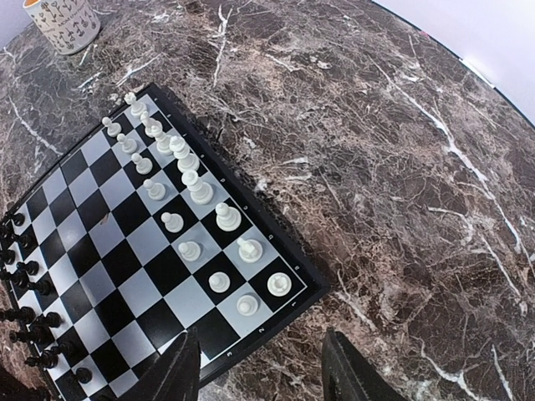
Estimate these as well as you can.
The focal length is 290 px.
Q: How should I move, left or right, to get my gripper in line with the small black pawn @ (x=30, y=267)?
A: left
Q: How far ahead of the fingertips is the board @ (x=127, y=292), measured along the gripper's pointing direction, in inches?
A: about 3.9 in
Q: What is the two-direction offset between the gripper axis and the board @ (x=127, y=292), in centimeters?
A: left: 11.3 cm, down: 7.6 cm
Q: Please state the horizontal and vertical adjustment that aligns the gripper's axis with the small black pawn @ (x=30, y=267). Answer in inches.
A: left: 9.2 in, down: 2.7 in
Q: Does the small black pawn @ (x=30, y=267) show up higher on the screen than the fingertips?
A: yes
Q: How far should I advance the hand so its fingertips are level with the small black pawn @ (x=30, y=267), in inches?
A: about 4.2 in
